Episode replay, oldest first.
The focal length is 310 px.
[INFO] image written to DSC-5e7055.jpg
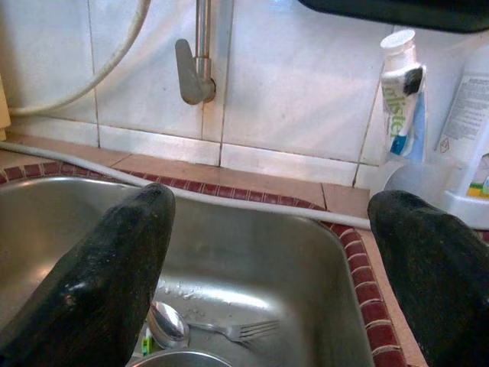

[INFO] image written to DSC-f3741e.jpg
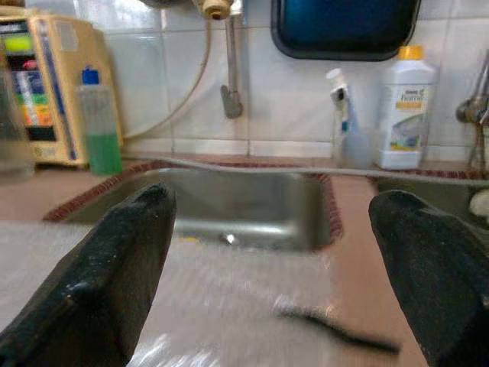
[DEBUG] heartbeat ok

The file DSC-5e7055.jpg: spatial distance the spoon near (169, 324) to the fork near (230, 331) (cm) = 7
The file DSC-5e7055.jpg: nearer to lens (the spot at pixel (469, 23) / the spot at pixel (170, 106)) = spot at pixel (469, 23)
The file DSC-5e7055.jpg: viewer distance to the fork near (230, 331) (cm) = 37
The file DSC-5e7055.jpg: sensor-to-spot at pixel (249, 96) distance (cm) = 41
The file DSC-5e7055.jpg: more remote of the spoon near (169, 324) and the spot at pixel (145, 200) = spoon near (169, 324)
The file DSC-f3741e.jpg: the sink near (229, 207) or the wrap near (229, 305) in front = wrap
